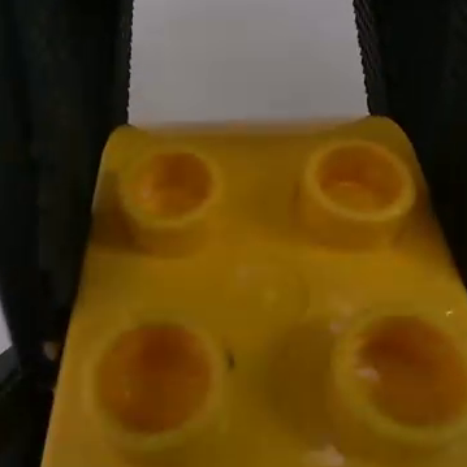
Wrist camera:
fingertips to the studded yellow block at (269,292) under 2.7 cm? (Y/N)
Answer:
N
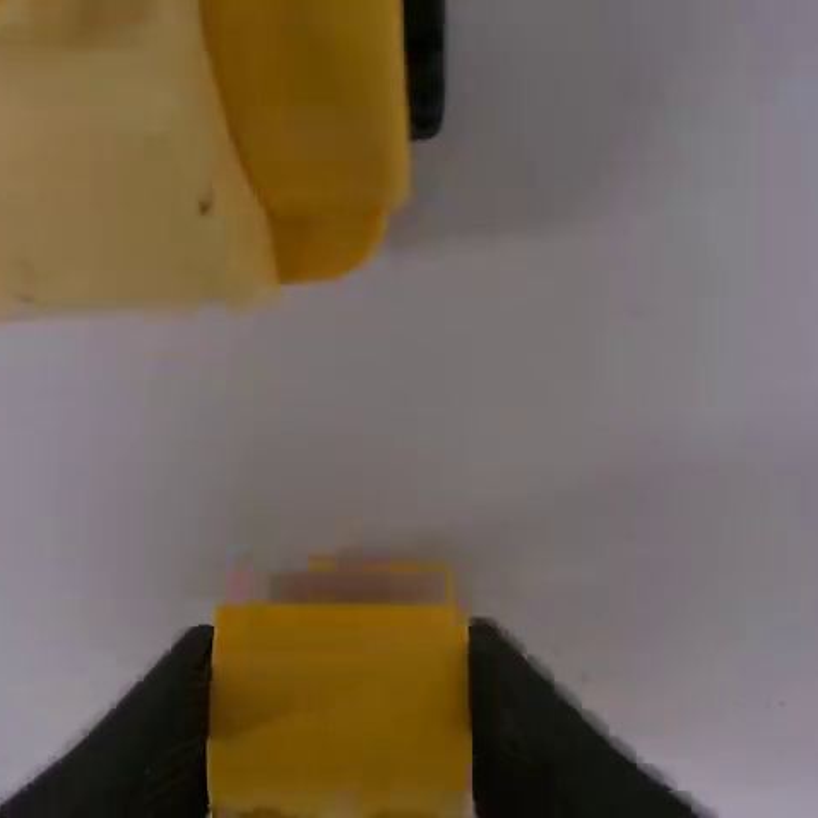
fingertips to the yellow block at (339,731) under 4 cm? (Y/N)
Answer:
Y
